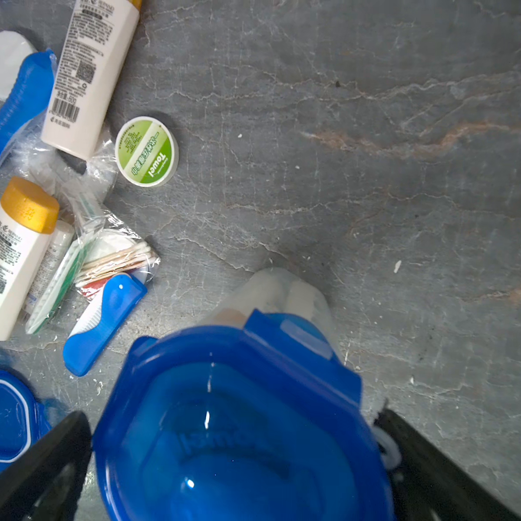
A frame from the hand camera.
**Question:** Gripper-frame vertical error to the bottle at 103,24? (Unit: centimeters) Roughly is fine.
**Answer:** Up by 13 centimeters.

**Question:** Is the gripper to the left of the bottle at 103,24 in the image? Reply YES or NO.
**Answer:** NO.

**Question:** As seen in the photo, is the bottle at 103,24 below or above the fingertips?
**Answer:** Above.

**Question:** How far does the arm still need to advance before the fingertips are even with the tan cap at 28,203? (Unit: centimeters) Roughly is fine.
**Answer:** Around 12 centimeters.

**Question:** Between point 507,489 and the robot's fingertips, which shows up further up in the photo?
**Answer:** The robot's fingertips.

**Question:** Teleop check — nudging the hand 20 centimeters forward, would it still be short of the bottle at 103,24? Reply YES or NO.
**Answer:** NO.

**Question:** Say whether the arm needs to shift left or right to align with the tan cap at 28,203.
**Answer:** Left.

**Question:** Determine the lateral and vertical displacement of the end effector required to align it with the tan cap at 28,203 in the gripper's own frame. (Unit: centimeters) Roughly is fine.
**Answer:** Left by 14 centimeters, up by 3 centimeters.

